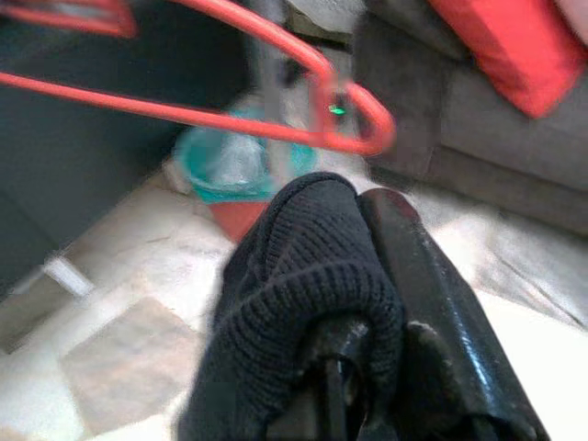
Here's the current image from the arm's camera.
Input: Of the two, the spot at pixel <568, 134> and the spot at pixel <181, 195>, which one is farther back?
Output: Probably the spot at pixel <181, 195>.
Input: What's the length of the vector from the spot at pixel <181, 195> to the spot at pixel <452, 143> (m)?
Output: Roughly 0.753m in a straight line.
Input: Could you check if the spot at pixel <482, 22> is closer to the camera than 0.4m?
Output: No.
Input: What is the distance between the camera and the spot at pixel <452, 143> (m)?
Output: 0.816m, roughly.
Input: How far from the camera would you say the spot at pixel <464, 210> is (m)?
Output: Estimated at 0.997m.
Input: Judging from the image, how far is the spot at pixel <204, 232> from the spot at pixel <482, 22> (m)?
Output: Around 0.773m.
Input: please estimate depth for the spot at pixel <156, 242>
In m, please.
Output: 1.005m or so.
Input: Measure the straight-line distance from the spot at pixel <464, 210> to the spot at pixel <156, 242>. In m, please.
Output: It comes to 0.829m.
